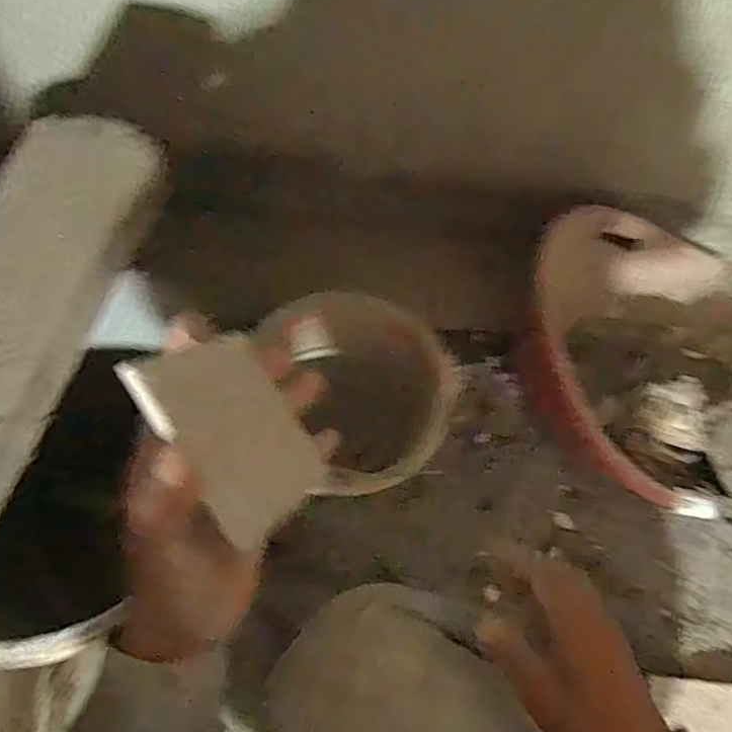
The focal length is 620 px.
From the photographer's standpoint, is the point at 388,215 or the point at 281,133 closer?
the point at 281,133

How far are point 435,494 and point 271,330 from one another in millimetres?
310

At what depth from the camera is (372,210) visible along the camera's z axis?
1.046 metres

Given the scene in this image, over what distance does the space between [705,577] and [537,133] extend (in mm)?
687

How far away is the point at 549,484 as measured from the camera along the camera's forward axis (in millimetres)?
819

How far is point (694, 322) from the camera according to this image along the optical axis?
98.6 cm

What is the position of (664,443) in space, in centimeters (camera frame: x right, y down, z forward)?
(39.5, 10.4, 77.5)

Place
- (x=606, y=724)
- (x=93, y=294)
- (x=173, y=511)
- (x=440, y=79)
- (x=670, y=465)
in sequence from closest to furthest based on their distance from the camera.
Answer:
(x=173, y=511) < (x=606, y=724) < (x=93, y=294) < (x=670, y=465) < (x=440, y=79)

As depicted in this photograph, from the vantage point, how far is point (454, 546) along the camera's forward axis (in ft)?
2.725

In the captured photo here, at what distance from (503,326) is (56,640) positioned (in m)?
0.866

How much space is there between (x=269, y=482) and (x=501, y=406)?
0.609 m

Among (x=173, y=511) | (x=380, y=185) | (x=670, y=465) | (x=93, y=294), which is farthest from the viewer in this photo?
(x=380, y=185)

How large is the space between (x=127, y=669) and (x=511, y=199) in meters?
0.901

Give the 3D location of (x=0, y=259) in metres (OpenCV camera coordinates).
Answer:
(-0.255, -0.072, 0.480)

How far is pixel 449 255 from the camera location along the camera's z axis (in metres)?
1.104

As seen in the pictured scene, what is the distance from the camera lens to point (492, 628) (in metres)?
0.348

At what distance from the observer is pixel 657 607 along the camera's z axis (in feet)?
2.500

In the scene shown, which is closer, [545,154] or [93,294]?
[93,294]

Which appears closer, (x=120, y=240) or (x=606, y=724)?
(x=606, y=724)

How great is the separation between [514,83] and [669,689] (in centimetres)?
84.4

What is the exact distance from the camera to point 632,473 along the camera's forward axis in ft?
2.385

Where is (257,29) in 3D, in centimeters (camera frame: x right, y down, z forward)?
(-12.0, -39.2, 79.7)

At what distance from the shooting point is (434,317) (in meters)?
1.140
